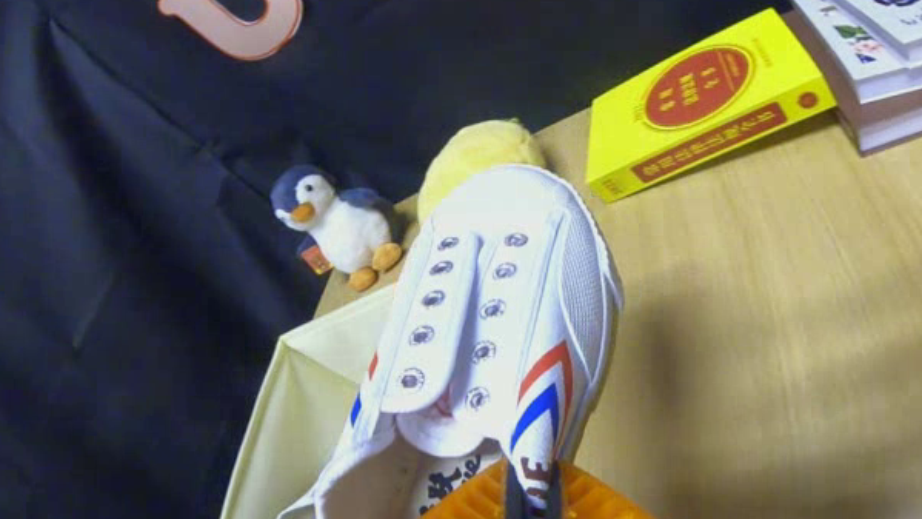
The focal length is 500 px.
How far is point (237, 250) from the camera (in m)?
0.995
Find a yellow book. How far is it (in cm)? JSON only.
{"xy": [738, 87], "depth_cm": 42.4}
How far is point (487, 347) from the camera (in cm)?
15.1
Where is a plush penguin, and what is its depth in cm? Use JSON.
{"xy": [340, 217], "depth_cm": 68.1}
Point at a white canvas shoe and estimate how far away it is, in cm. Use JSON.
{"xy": [485, 376], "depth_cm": 14.6}
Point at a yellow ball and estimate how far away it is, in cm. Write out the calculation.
Location: (491, 145)
Opposite edges: (424, 180), (530, 136)
Size in the image = sqrt((530 - 424)^2 + (180 - 136)^2) = 115 px
True size: about 13.1 cm
Depth = focal length * true size / size in the image = 500 * 13.1 / 115 = 57.0 cm
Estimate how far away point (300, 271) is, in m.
1.089
